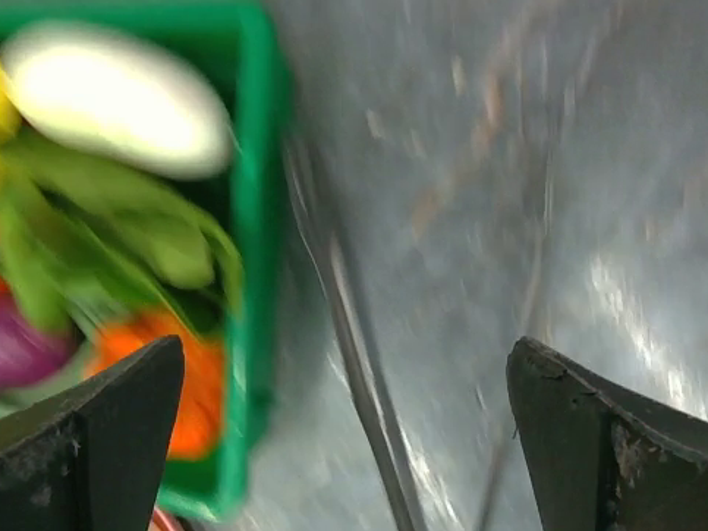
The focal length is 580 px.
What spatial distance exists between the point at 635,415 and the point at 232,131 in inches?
8.97

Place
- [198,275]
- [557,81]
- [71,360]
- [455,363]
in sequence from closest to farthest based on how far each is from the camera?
[198,275], [557,81], [455,363], [71,360]

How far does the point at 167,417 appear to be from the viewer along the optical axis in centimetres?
13.9

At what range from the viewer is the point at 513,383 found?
0.14 meters

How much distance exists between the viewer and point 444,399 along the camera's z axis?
0.30m

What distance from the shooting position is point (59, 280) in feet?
0.83

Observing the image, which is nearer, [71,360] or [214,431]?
[214,431]

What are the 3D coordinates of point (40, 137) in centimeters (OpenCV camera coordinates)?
(-17.1, -7.0, 31.3)

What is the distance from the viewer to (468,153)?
0.948ft

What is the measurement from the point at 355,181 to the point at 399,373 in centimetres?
10.5

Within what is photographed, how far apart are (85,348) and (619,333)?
287 millimetres

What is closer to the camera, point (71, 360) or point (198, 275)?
point (198, 275)

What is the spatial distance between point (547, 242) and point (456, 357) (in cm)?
7.4

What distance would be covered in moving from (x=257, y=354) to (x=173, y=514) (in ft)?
0.45

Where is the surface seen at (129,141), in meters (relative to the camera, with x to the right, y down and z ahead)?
(-0.106, -0.058, 0.271)

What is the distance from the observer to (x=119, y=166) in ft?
0.95

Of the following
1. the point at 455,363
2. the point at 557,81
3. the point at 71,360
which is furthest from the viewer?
the point at 71,360

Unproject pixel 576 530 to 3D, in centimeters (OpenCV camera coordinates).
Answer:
(4.2, 4.9, 10.5)

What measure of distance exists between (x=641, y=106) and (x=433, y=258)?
119 mm

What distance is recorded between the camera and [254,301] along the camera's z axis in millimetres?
265

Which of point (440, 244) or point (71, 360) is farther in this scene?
point (71, 360)

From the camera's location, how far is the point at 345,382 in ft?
1.04

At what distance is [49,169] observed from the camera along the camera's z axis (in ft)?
0.95
